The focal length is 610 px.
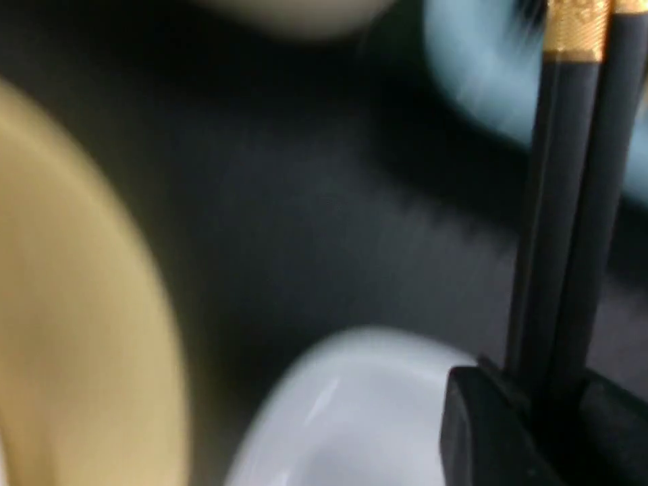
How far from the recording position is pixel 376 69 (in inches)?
10.20

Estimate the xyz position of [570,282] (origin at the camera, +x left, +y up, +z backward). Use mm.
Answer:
(-42, -7, -106)

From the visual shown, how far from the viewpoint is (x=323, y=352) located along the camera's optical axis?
25.8 centimetres

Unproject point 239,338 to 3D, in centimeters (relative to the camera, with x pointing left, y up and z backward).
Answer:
(3.6, -4.1, -26.0)

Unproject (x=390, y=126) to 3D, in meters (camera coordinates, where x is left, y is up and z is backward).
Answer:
(-0.028, 0.049, -0.261)

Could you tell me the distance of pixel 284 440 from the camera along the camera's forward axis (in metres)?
0.245

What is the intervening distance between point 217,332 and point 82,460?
2.81 inches

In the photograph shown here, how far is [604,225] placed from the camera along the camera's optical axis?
10.4 centimetres

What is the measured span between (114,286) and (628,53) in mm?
159

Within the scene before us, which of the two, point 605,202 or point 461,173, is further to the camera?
point 461,173

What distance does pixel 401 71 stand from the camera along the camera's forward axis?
259 millimetres

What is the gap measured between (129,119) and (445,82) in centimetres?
13.4

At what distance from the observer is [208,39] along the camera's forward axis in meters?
0.258

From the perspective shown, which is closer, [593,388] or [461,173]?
[593,388]

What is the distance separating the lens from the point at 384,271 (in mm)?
263

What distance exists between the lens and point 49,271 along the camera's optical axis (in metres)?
0.216

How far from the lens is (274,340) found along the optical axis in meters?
0.261

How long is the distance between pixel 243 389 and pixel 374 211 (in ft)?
0.310

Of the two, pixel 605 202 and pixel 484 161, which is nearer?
pixel 605 202

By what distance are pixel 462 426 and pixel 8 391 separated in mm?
215

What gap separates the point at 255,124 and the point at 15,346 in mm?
135
